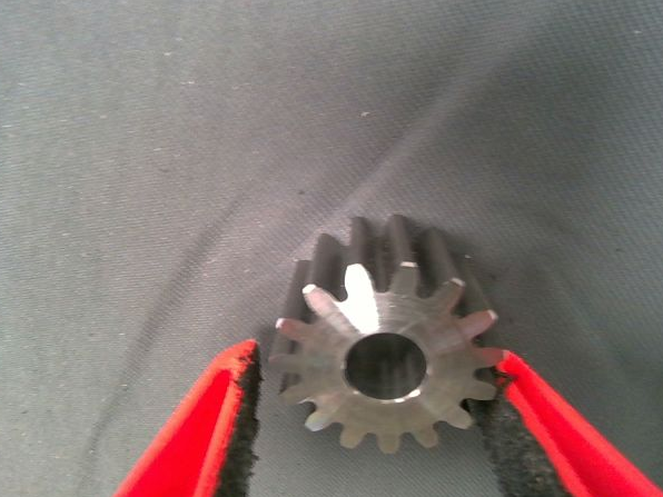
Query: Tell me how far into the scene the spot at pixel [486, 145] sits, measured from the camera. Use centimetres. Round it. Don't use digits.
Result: Nine centimetres.
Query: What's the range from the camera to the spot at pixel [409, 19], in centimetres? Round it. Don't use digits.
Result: Eight centimetres.
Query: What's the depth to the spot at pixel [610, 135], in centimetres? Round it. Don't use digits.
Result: Nine centimetres.
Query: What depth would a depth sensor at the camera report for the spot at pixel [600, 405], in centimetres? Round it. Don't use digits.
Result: Eleven centimetres.
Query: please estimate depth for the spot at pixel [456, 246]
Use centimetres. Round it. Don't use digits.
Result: Ten centimetres.
